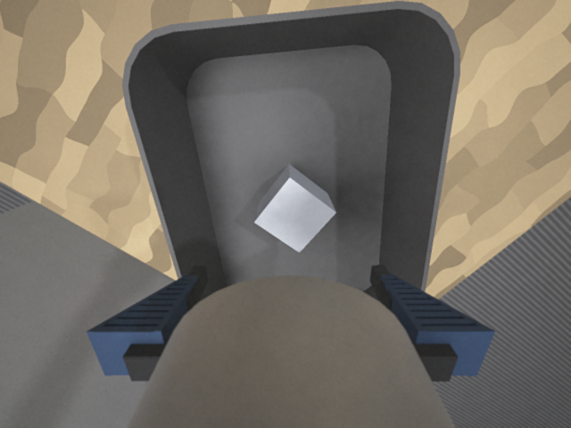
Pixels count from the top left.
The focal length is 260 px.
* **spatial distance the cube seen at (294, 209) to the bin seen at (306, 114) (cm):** 7.8
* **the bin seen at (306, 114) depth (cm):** 20.8
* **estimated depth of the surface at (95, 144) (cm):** 22.1
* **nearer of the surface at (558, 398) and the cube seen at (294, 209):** cube seen at (294, 209)
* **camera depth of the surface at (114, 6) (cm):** 18.3
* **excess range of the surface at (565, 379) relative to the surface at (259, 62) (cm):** 107.1
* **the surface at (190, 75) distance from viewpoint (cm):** 19.5
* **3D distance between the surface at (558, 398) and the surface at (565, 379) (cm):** 14.5
